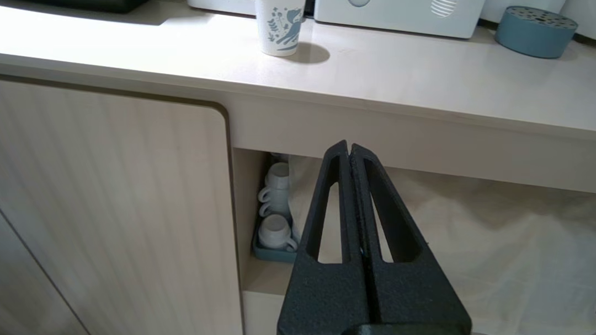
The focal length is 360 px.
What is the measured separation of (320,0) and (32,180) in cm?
53.9

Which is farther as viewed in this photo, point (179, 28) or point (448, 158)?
point (179, 28)

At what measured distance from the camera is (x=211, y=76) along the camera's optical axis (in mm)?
439

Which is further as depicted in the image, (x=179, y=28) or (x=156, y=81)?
(x=179, y=28)

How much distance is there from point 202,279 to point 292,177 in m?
0.275

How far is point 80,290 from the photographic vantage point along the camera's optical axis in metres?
0.807

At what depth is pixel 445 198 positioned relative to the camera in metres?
0.710

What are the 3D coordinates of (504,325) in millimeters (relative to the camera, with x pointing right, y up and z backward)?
(439, -336, -735)

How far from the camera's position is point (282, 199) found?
797 millimetres

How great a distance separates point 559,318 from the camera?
2.423ft

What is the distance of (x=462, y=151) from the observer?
0.465 m

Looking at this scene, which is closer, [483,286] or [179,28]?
[179,28]

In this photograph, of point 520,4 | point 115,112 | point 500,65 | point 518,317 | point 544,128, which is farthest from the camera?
point 518,317

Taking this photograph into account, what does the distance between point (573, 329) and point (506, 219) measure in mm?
304

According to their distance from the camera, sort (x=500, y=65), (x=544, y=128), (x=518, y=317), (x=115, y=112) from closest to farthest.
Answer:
(x=544, y=128)
(x=115, y=112)
(x=500, y=65)
(x=518, y=317)

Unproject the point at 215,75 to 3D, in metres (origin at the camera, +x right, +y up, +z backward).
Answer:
(-0.099, 0.112, -0.443)

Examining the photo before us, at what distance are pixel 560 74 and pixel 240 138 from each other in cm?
50.5

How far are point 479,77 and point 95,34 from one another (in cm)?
53.9

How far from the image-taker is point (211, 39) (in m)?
0.526

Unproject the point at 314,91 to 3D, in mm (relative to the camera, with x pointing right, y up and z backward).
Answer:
(20, 91, -433)

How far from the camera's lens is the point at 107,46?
1.582 ft

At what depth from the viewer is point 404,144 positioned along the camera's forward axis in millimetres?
468

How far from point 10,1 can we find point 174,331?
0.743m
